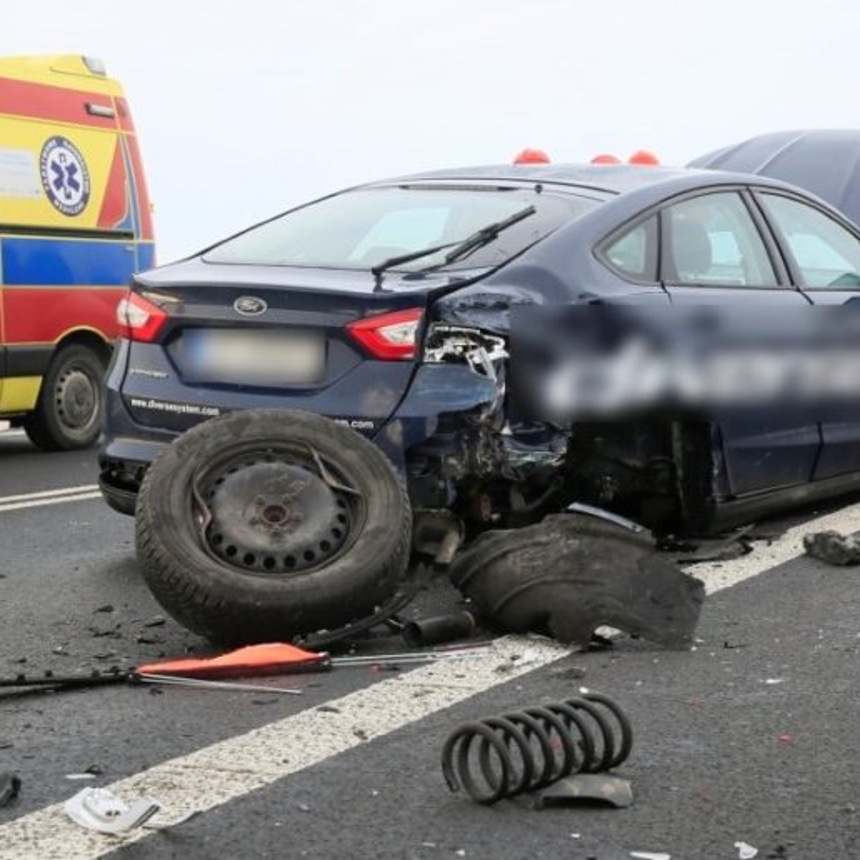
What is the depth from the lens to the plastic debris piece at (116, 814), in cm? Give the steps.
Edges: (64, 801), (148, 821)
True size parallel to the image plane ≈ 16.1 cm
Size in the image = sqrt((148 - 64)^2 + (821 - 801)^2) = 86 px
Focal length ≈ 1720 px
Depth = focal length * true size / size in the image = 1720 * 16.1 / 86 = 322.0 cm
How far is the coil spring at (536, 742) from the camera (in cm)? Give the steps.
Edges: (442, 772), (632, 724)
True size parallel to the image plane ≈ 40.0 cm
Size in the image = sqrt((632 - 442)^2 + (772 - 724)^2) = 196 px
Depth = focal length * true size / size in the image = 1720 * 40.0 / 196 = 351.0 cm
